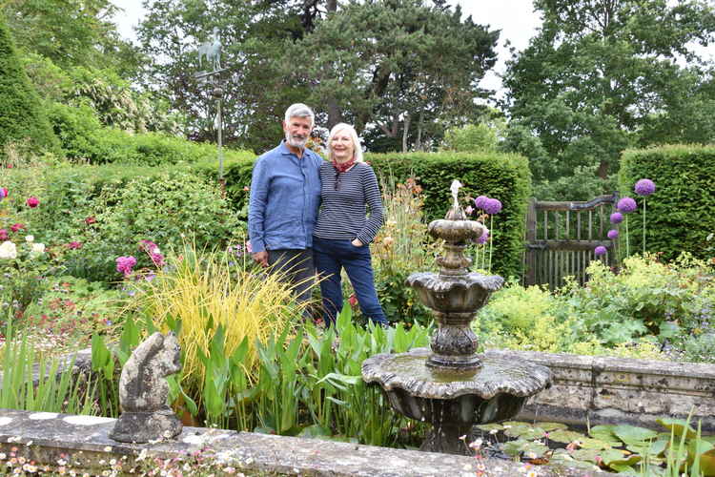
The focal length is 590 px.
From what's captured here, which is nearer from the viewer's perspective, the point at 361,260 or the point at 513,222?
the point at 361,260

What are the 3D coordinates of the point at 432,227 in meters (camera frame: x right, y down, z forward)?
(0.30, -0.04, 2.40)

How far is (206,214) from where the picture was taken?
21.2ft

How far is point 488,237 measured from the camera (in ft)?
24.1

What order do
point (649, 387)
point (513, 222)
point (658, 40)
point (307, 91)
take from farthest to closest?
point (307, 91) → point (658, 40) → point (513, 222) → point (649, 387)

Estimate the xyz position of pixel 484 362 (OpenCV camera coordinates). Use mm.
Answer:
(559, 543, 2607)

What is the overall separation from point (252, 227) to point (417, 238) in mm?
2413

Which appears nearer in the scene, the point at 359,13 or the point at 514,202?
the point at 514,202

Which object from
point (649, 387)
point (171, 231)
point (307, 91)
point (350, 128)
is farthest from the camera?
point (307, 91)

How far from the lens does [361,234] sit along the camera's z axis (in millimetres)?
3748

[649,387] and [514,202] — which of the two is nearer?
[649,387]

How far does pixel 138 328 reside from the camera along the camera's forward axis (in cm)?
270

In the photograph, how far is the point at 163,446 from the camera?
1.70m

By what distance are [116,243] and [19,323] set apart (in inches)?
90.5

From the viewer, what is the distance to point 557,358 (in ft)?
9.84

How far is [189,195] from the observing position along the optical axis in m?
6.77

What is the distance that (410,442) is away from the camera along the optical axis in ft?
8.57

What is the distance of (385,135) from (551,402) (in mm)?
18150

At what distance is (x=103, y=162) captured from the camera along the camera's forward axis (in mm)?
12461

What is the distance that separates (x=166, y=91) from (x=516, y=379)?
78.7 ft

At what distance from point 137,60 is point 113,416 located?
23.8 m

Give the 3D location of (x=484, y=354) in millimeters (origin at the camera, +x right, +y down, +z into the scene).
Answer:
(595, 542, 2773)

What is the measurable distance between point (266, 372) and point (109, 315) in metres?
2.72
